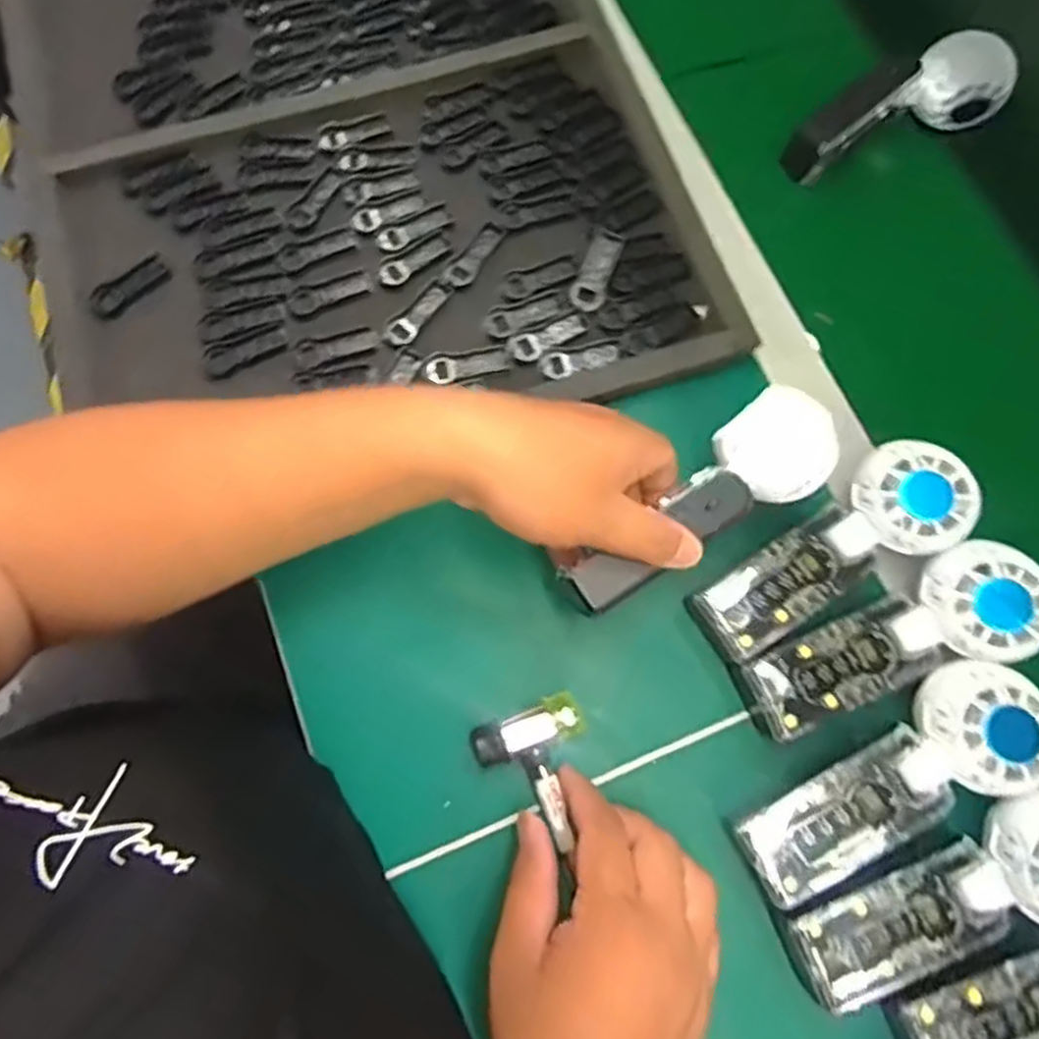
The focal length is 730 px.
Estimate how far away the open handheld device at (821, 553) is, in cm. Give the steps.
Opposite edges: (698, 622), (969, 469)
Physical size ~ 17.7 cm
Size in the image = sqrt((969 - 698)**2 + (622 - 469)**2) = 311 px
Distance from the camera = focal length * physical size / size in the image = 730 * 17.7 / 311 = 41.5 cm
